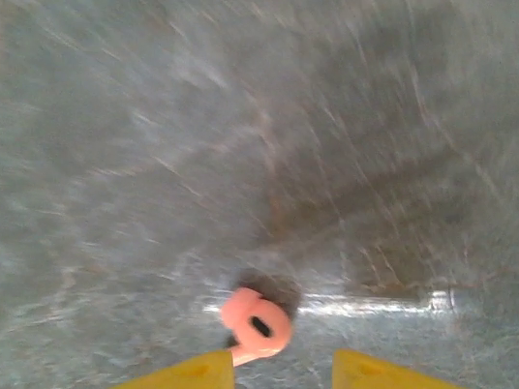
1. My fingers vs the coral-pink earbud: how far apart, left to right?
Left 0.7cm
